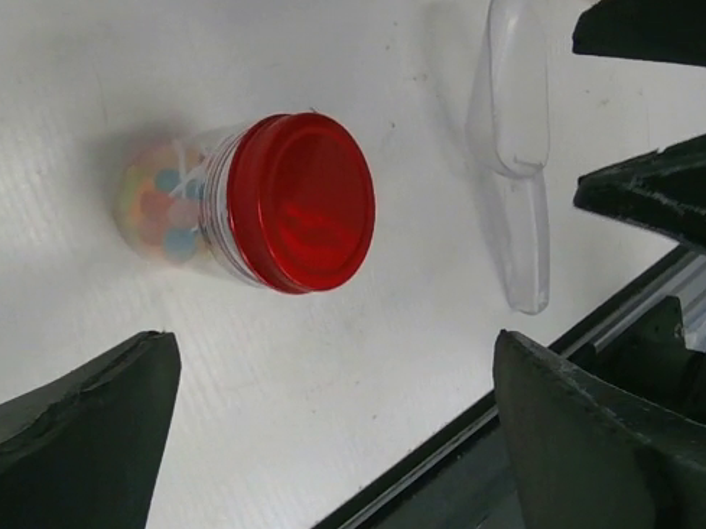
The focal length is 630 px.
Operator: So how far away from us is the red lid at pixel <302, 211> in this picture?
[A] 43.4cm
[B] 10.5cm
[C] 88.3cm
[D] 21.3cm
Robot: [D] 21.3cm
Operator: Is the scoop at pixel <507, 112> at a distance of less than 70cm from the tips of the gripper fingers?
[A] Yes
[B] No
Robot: [A] Yes
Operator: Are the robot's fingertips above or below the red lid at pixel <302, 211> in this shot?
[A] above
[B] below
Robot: [B] below
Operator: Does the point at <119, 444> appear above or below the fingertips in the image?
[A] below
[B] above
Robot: [A] below
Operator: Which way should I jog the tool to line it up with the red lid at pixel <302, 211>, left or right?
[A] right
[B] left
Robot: [B] left
